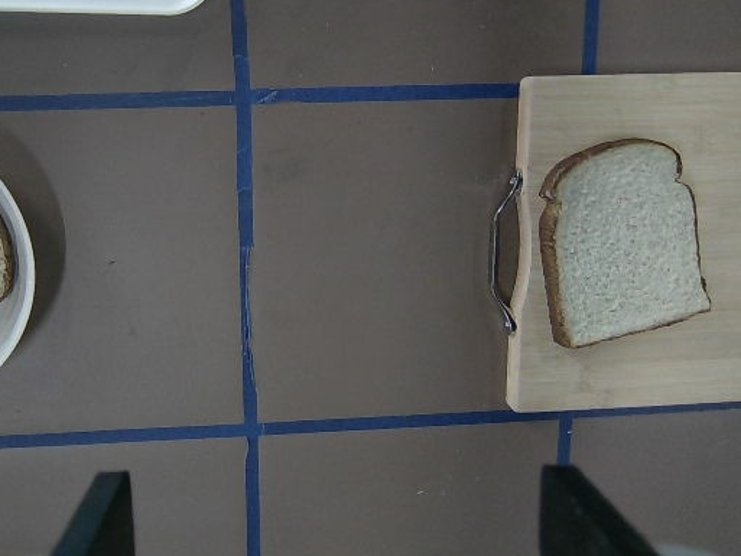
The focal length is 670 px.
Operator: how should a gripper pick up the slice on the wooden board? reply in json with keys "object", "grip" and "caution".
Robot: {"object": "bread slice", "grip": "pinch lightly on opposite crust edges", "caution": "it's soft, so don't squeeze hard or it'll squash or tear"}
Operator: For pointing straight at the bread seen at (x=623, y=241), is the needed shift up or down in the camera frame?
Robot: Camera frame says up.
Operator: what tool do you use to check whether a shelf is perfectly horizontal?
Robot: a spirit level
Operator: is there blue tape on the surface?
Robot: yes, blue tape lines run across it in a grid.
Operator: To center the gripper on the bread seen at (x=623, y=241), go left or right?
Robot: Should be right.
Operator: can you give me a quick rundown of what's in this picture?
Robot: a slice of bread sits on a light wooden board with a metal handle, on a brownish-grey surface marked into a grid with blue tape. part of a white round dish with something brown-crusted in it shows at the left edge, and a bit of a white object pokes in at the top left. two dark gripper fingers are visible along the bottom.
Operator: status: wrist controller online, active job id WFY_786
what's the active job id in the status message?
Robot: the active job id is WFY_786.
